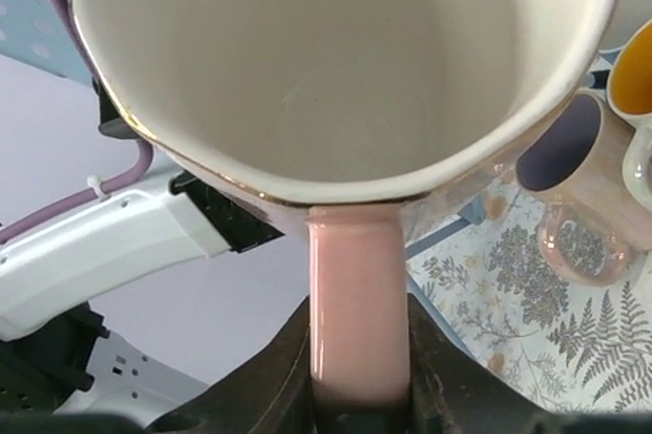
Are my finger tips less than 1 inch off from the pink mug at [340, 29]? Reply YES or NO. NO.
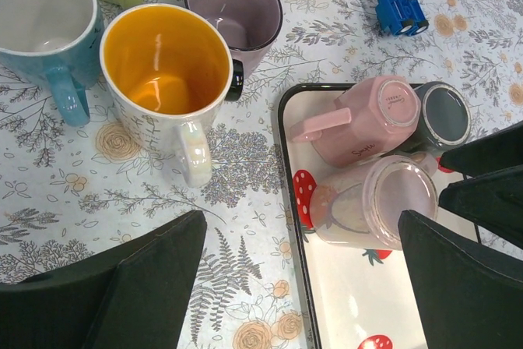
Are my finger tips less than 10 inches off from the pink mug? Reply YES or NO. YES.
